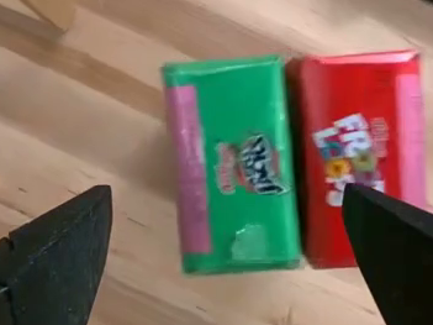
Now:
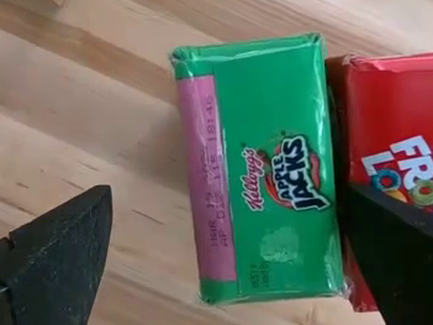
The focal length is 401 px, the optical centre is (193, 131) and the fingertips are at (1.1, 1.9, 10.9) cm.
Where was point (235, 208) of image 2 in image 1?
[210, 192]
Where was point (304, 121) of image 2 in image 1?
[266, 123]
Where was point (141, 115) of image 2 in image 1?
[133, 129]
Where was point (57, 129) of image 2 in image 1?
[58, 140]
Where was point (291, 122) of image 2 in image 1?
[256, 124]
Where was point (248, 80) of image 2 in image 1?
[223, 90]
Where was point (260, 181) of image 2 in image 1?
[231, 169]
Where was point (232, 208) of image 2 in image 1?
[208, 191]
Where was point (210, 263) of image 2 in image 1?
[190, 239]
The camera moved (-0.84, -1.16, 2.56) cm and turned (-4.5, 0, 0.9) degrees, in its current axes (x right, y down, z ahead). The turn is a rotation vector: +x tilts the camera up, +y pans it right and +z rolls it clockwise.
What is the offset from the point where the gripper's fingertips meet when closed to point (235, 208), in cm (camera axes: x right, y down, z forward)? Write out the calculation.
In image 1: (210, 192)
Lens distortion: small
With the camera's turn undone = (210, 192) rotated by (4.5, 0, -0.9) degrees = (211, 160)
Parallax in y = 160 - 208 = -48 px
Pixels from centre = 160 - 131 = 29 px
Depth = (focal length × move down - pixels from centre × move ahead) / parallax = (401 × (-1.16) - 29 × 2.56) / (-48) = (-465.16 - 74.24) / (-48) = -539.4 / (-48) = 11.2 cm
Right of the camera = (x - centre x) × depth / focal length = (235 - 193) × 11.2 / 401 = 1.2 cm
Down from the camera = (y - centre y) × depth / focal length = (208 - 131) × 11.2 / 401 = 2.2 cm
Offset = (right, down, depth) - fingertips = (1.2, 2.2, 11.2) - (1.1, 1.9, 10.9) = (0.1, 0.3, 0.3) cm
Would the fingertips close on that exact spot? yes
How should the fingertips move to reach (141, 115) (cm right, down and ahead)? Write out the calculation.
In image 1: (133, 129)
Lens distortion: small
With the camera's turn undone = (133, 129) rotated by (4.5, 0, -0.9) degrees = (133, 98)
Parallax in y = 98 - 115 = -17 px
Pixels from centre = 98 - 131 = -33 px
Depth = (focal length × move down - pixels from centre × move ahead) / parallax = (401 × (-1.16) - (-33) × 2.56) / (-17) = (-465.16 - (-84.48)) / (-17) = -380.68 / (-17) = 22.4 cm
Right of the camera = (x - centre x) × depth / focal length = (141 - 193) × 22.4 / 401 = -2.9 cm
Down from the camera = (y - centre y) × depth / focal length = (115 - 131) × 22.4 / 401 = -0.9 cm
Offset = (right, down, depth) - fingertips = (-2.9, -0.9, 22.4) - (1.1, 1.9, 10.9) = (-4.0, -2.8, 11.5) cm
Would the fingertips close on that exact spot? no
